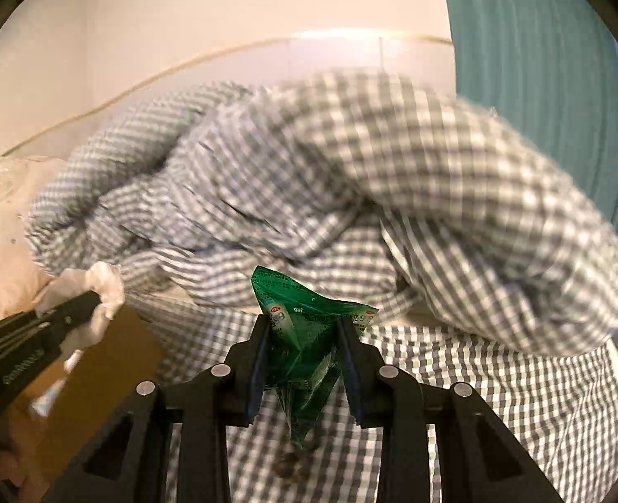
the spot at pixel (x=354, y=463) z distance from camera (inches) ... 8
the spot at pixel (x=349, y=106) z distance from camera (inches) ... 8
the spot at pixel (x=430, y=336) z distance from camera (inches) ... 13
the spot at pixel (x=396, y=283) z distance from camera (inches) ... 12
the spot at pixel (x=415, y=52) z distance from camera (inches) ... 30
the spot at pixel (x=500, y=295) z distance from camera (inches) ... 7
